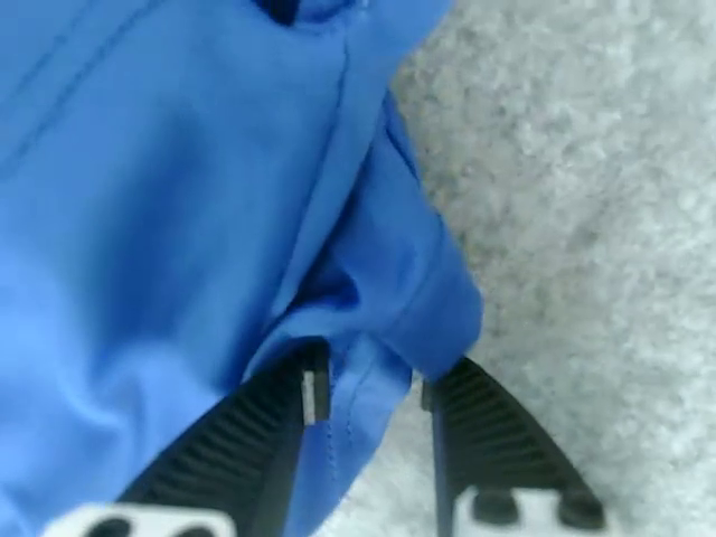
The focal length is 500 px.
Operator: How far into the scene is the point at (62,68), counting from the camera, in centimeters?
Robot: 10.8
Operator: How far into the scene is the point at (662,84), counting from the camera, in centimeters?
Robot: 9.5
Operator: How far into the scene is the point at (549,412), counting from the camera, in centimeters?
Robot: 12.6
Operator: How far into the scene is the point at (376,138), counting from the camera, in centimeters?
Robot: 10.6
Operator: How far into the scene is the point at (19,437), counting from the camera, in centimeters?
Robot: 13.7
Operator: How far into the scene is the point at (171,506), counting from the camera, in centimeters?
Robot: 7.8
